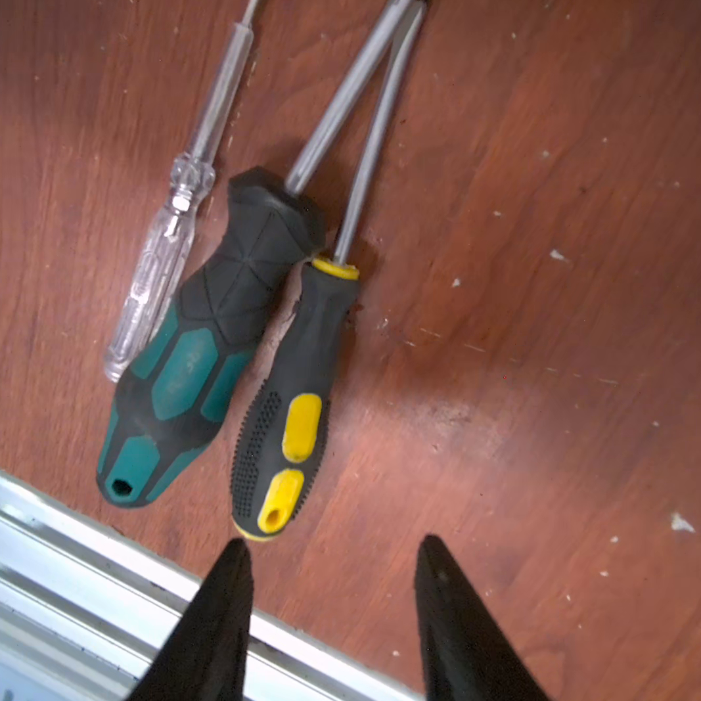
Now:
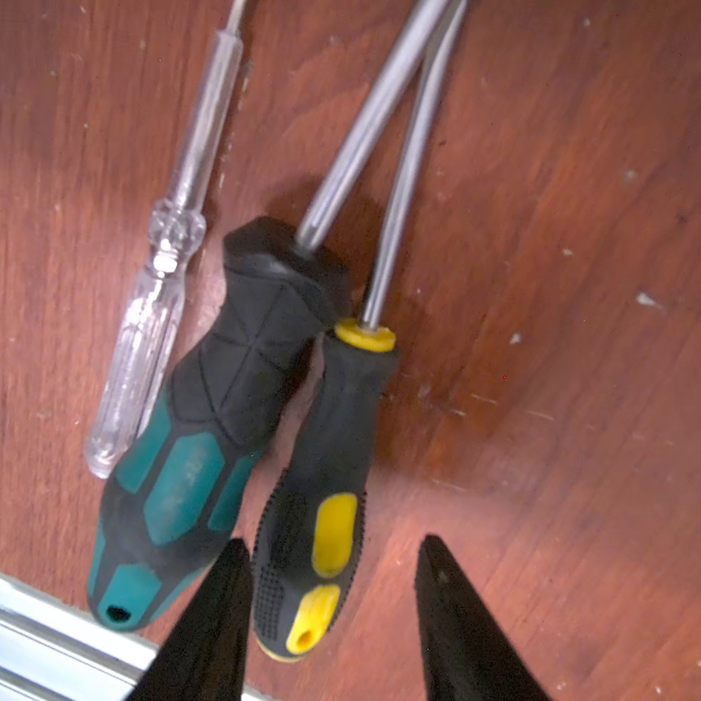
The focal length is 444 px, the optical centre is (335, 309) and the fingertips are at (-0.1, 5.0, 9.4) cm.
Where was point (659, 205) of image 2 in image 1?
[567, 179]
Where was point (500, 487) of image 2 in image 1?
[441, 408]
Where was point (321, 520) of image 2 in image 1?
[292, 413]
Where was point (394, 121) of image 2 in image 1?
[364, 99]
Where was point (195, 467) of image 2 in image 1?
[194, 357]
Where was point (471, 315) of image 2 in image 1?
[421, 261]
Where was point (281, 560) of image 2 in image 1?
[257, 446]
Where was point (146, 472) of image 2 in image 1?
[155, 361]
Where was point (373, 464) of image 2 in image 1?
[337, 379]
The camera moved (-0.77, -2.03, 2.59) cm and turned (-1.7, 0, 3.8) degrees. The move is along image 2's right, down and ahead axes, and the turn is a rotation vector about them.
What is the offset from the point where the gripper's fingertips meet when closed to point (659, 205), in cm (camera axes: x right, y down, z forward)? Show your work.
Same point in image 1: (567, 179)
Lens distortion: small
With the camera's turn undone = (567, 179) rotated by (1.7, 0, -3.8) degrees = (560, 149)
Disparity in x = 560 - 659 = -99 px
Pixels from centre = 560 - 335 = 225 px
Depth = (focal length * move right - pixels from centre * move ahead) / disparity = (444 * (-0.77) - 225 * 2.59) / (-99) = (-341.88 - 582.75) / (-99) = -924.63 / (-99) = 9.3 cm
Right of the camera = (x - centre x) * depth / focal length = (659 - 335) * 9.3 / 444 = 6.8 cm
Down from the camera = (y - centre y) * depth / focal length = (205 - 309) * 9.3 / 444 = -2.2 cm
Offset = (right, down, depth) - fingertips = (6.8, -2.2, 9.3) - (-0.1, 5.0, 9.4) = (6.9, -7.2, -0.1) cm
Between the fingers? no
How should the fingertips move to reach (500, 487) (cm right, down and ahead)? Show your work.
Same point in image 1: (441, 408)
Lens distortion: small
With the camera's turn undone = (441, 408) rotated by (1.7, 0, -3.8) degrees = (446, 387)
Disparity in y = 387 - 487 = -100 px
Pixels from centre = 387 - 309 = 78 px
Depth = (focal length * move down - pixels from centre * move ahead) / disparity = (444 * (-2.03) - 78 * 2.59) / (-100) = (-901.32 - 202.02) / (-100) = -1103.34 / (-100) = 11.0 cm
Right of the camera ≈ 4.1 cm
Down from the camera ≈ 4.1 cm
Offset = (right, down, depth) - fingertips = (4.1, 4.1, 11.0) - (-0.1, 5.0, 9.4) = (4.2, -0.9, 1.6) cm
Between the fingers? no
